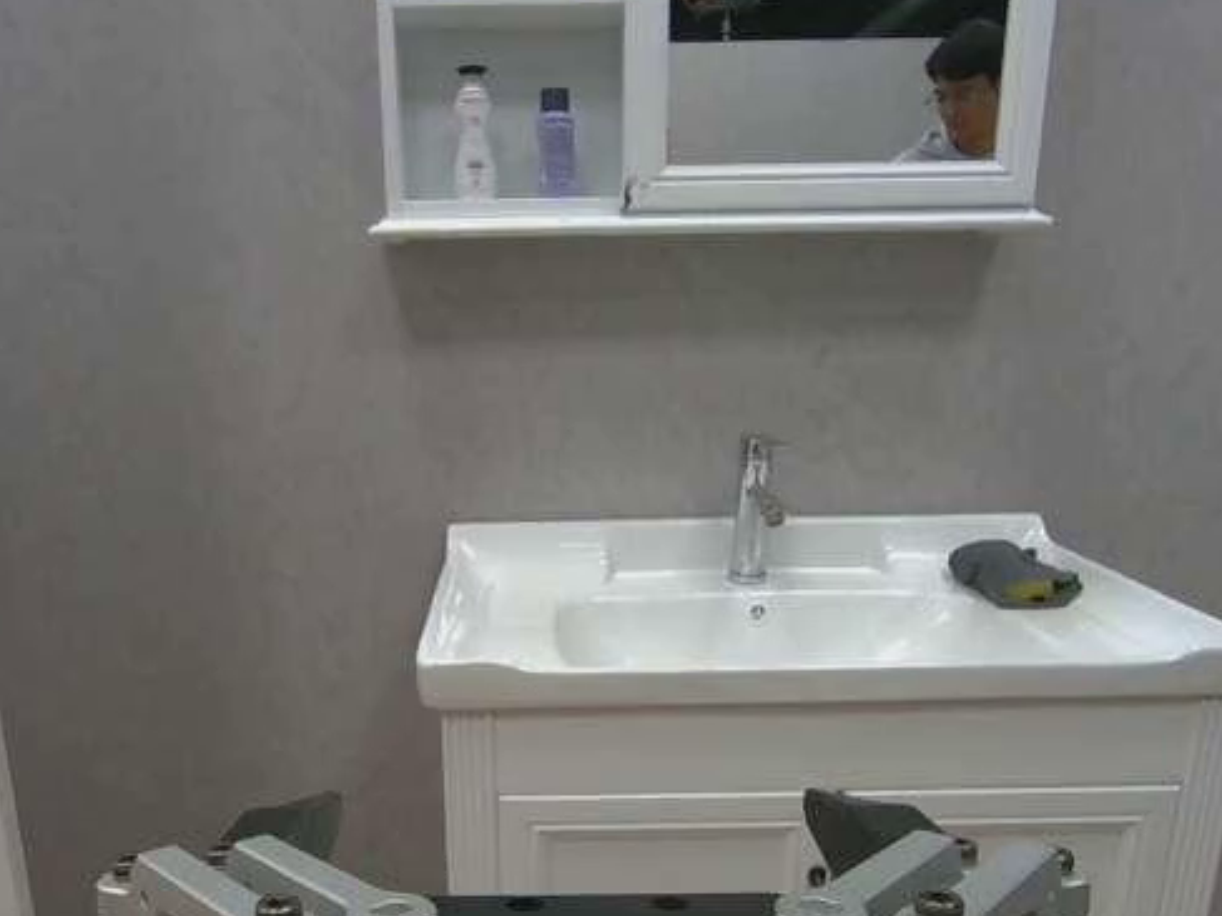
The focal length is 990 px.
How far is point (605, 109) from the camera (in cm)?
122.1
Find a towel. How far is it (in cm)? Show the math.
Position in the image: (1009, 573)
Edge pixels: (957, 547), (1065, 605)
Apparent size = sqrt((1065 - 957)^2 + (605 - 547)^2) = 123 px
Actual size ≈ 15.3 cm
Depth = focal length * actual size / apparent size = 990 * 15.3 / 123 = 123.1 cm
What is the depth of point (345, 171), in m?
1.24
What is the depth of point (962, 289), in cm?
128.2
